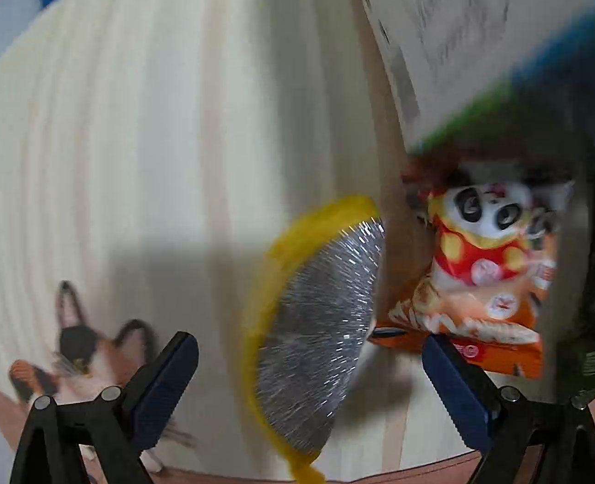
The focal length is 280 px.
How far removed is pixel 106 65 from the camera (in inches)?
5.27

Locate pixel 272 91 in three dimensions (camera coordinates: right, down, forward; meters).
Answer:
(-0.013, -0.077, 0.131)

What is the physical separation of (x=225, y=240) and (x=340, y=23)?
0.140 meters

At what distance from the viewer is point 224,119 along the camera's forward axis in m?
0.134

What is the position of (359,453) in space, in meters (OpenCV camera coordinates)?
(0.040, 0.140, 0.146)

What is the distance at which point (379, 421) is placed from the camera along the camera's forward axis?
5.65 inches

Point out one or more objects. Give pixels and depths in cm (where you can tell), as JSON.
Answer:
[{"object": "orange panda snack bag", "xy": [477, 289], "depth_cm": 9.1}, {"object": "cardboard box wall", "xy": [422, 18]}, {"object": "yellow-and-silver packet", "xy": [311, 335]}]

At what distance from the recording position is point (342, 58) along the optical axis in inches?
5.07

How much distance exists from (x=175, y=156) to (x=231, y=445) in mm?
182

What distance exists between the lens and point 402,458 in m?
0.147

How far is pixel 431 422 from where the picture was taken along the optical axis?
143 mm

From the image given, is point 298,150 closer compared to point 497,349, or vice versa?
point 497,349

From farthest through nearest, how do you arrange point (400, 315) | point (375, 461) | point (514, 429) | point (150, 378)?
1. point (375, 461)
2. point (400, 315)
3. point (150, 378)
4. point (514, 429)

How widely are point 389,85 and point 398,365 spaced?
0.501 feet

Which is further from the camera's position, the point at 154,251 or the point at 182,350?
the point at 154,251

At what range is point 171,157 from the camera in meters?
0.135

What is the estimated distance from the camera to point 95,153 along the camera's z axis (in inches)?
5.45

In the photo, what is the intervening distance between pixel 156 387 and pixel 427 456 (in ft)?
0.635
